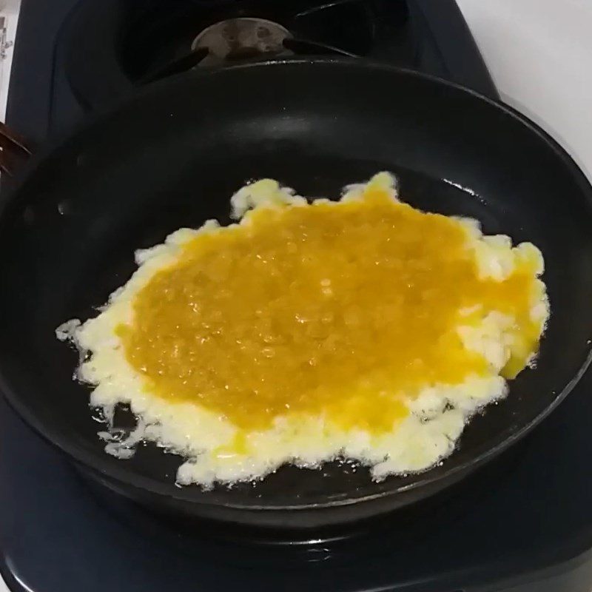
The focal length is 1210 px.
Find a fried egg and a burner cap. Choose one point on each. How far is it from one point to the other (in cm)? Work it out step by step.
Fried egg: at (311, 335), depth: about 51.0 cm
Burner cap: at (240, 40), depth: about 65.2 cm
Difference across the image: about 15.8 cm
Depth difference = 65.2 - 51.0 = 14.2 cm
Straight-line distance = sqrt(difference across the image^2 + depth difference^2) = sqrt(15.8^2 + 14.2^2) = 21.2 cm
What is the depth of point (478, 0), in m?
0.65
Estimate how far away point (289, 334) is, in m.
0.51
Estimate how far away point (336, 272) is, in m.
0.54
